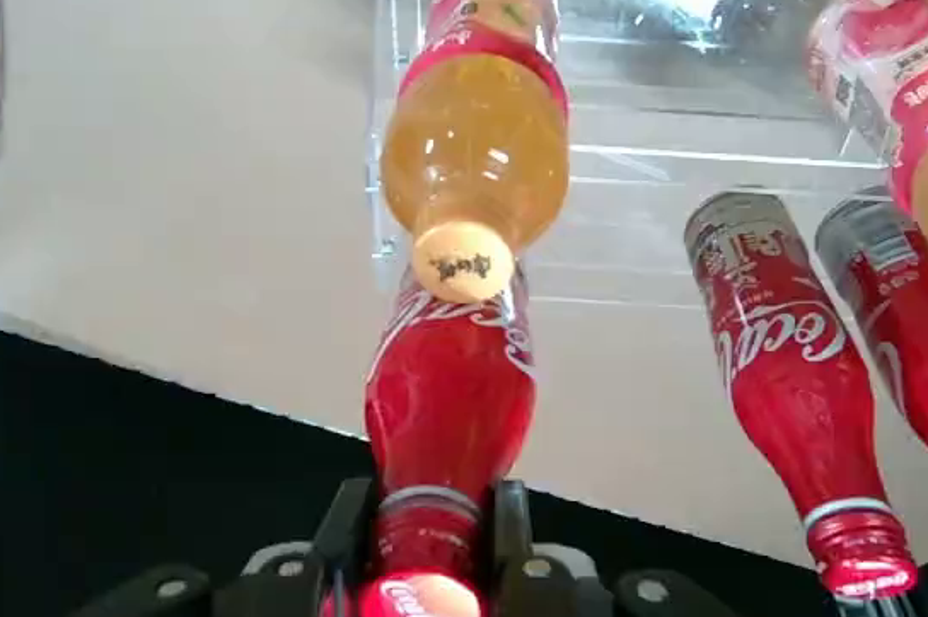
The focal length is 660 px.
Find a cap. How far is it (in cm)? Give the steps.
Position in the image: (860, 546)
Edges: (819, 571), (906, 540)
Apparent span = √((906 − 819)² + (571 − 540)²) = 92 px
Real span ≈ 2.7 cm
Distance = focal length × real span / apparent span = 660 × 2.7 / 92 = 19.4 cm
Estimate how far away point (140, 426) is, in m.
0.68
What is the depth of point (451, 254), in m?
0.18
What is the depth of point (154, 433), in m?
0.68
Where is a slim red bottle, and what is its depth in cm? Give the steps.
Position in the image: (795, 375)
Edges: (744, 426), (863, 367)
Apparent span = √((863 − 744)² + (426 − 367)²) = 133 px
Real span ≈ 4.8 cm
Distance = focal length × real span / apparent span = 660 × 4.8 / 133 = 23.8 cm
